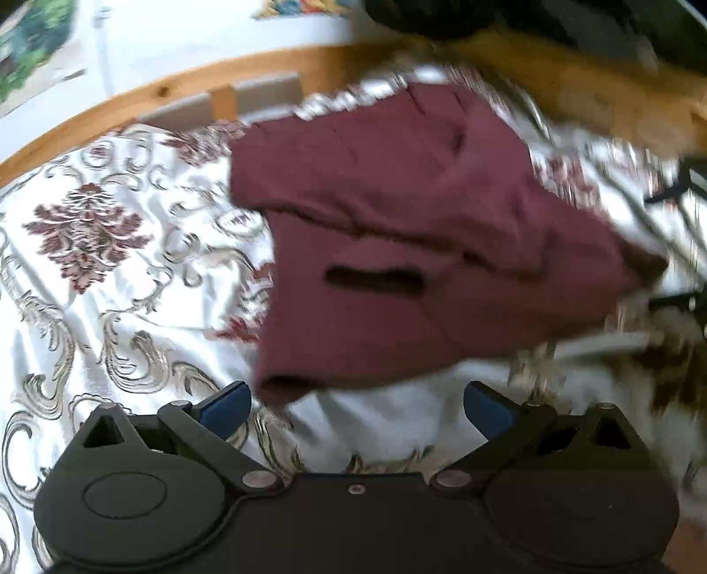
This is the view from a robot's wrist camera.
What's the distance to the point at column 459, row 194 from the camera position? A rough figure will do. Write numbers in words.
Thirty-four centimetres.

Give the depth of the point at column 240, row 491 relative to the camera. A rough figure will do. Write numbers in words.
Five centimetres.

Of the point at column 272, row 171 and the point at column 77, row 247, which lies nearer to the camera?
The point at column 77, row 247.

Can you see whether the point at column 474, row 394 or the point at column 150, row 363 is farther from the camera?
The point at column 150, row 363.

